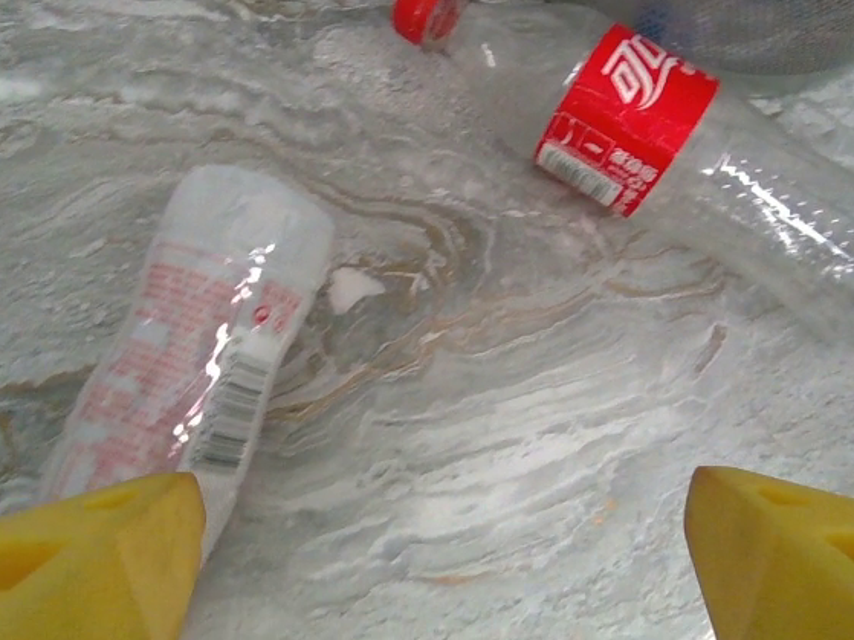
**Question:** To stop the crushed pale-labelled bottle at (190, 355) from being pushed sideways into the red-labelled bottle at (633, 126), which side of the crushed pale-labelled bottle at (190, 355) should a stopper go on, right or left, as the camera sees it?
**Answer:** right

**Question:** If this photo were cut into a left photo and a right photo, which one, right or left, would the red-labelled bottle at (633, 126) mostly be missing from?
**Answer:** left

